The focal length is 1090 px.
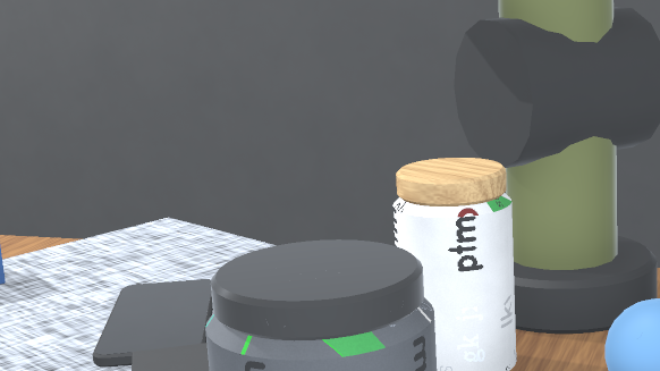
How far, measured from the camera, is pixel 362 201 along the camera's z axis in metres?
1.192

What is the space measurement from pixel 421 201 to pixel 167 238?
1.398 feet

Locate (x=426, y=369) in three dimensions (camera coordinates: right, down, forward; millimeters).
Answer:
(37, 69, 412)

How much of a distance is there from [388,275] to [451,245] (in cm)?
18.4

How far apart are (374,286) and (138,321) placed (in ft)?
1.220

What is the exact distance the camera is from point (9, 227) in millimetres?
1383

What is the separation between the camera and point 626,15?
694 mm

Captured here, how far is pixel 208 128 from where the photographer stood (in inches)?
48.95

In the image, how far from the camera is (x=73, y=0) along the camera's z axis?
127.2 cm

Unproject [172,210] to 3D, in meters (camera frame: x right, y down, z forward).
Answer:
(-0.183, 0.029, 1.286)

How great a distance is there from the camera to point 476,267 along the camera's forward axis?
1.942ft

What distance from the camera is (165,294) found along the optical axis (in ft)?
2.590

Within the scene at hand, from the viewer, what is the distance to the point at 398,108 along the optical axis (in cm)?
115.1

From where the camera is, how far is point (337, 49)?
1162 mm

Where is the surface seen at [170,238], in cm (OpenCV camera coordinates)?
(-14.0, 4.7, 96.9)
